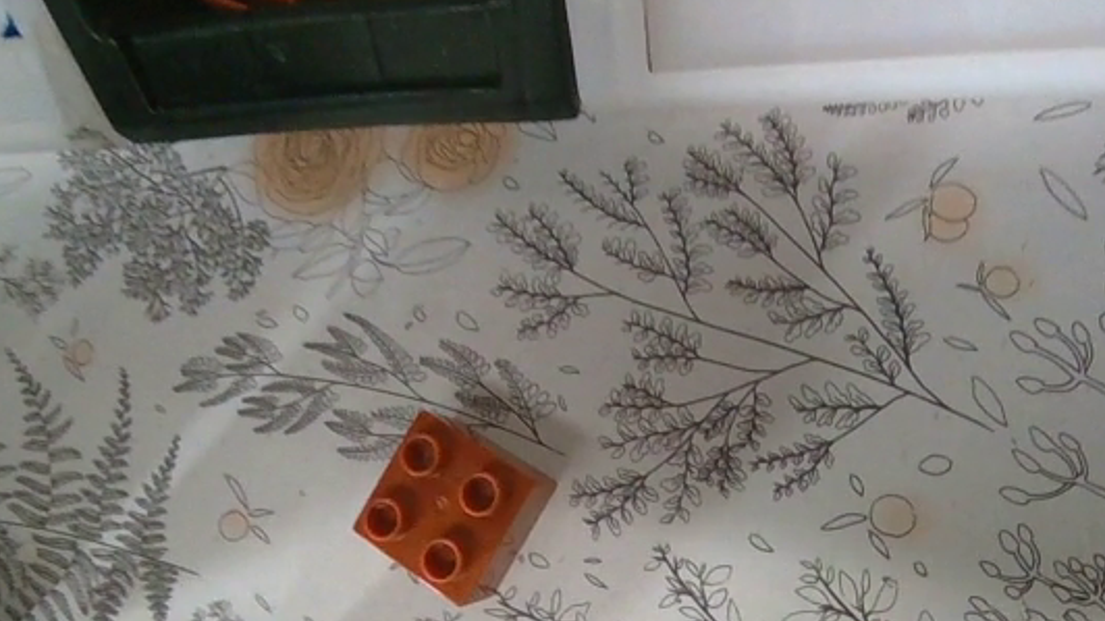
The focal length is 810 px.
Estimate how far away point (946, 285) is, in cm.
17.5
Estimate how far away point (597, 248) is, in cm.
19.7
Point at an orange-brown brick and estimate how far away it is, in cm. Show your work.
Position in the image: (451, 509)
Endpoints: (414, 574), (489, 445)
Size in pixels = √((489 - 414)² + (574 - 445)²) = 149 px
Real size ≈ 3.2 cm
Distance = focal length · real size / size in pixels = 810 · 3.2 / 149 = 17.4 cm
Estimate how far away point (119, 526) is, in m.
0.220
